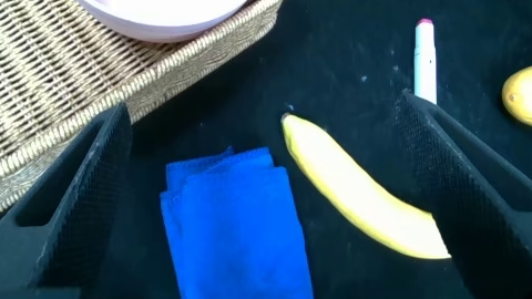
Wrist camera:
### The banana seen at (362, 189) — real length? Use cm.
15.1 cm

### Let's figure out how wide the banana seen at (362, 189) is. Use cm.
3.6 cm

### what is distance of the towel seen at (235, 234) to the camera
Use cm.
23.2 cm

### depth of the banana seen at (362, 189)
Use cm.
26.7 cm

